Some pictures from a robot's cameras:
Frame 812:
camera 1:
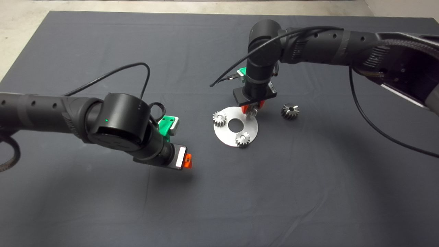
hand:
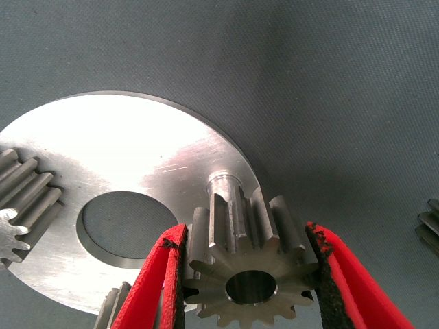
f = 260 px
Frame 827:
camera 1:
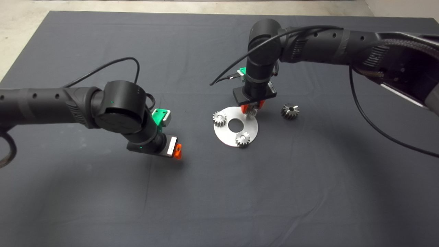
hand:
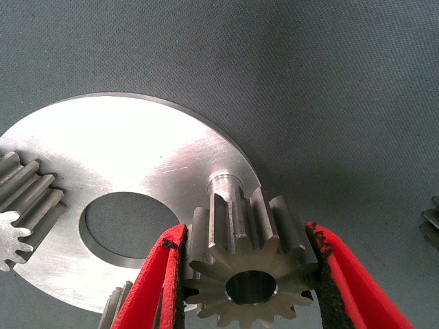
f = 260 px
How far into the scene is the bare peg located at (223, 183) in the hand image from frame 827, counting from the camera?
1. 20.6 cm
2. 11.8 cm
2. 11.8 cm
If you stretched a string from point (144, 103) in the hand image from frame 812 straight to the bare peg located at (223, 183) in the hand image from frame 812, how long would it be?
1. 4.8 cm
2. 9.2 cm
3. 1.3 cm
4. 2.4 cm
1. 4.8 cm
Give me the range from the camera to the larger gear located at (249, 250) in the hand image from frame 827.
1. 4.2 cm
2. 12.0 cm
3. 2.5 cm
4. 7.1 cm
4. 7.1 cm
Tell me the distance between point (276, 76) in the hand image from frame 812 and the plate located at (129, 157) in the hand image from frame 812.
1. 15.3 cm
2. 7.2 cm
2. 7.2 cm
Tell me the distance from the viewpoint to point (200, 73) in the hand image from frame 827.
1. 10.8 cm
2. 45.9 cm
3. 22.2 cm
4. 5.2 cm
1. 10.8 cm
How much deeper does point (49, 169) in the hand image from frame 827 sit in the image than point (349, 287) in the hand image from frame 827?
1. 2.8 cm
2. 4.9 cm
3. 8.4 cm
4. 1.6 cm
2. 4.9 cm
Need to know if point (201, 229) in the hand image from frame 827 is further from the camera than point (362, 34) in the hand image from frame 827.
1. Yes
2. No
2. No
